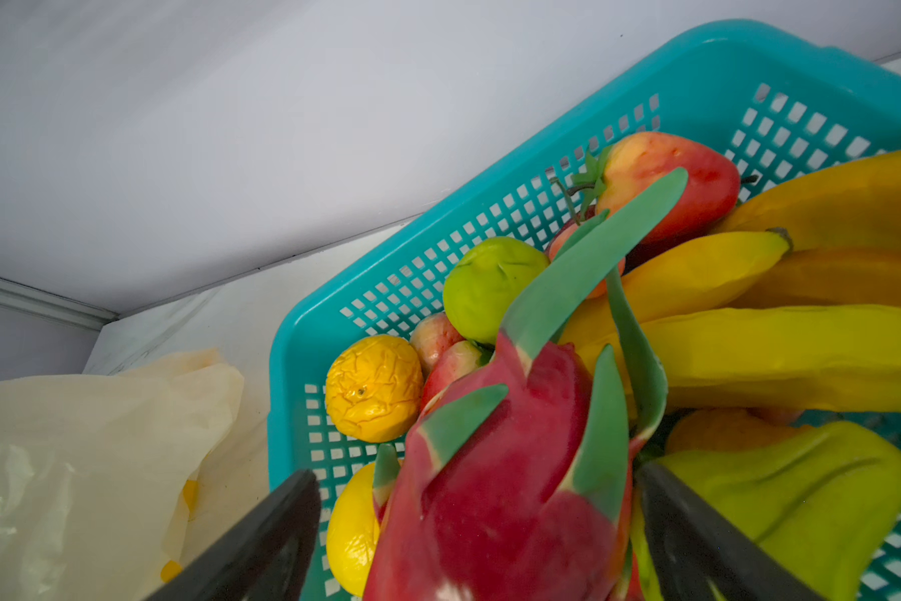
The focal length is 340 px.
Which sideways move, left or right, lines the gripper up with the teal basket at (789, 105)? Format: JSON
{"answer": "right"}

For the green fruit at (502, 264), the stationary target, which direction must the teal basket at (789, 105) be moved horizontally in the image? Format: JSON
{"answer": "left"}

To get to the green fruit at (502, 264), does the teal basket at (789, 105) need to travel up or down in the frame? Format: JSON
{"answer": "down"}

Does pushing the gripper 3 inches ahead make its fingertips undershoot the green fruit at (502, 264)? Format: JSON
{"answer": true}

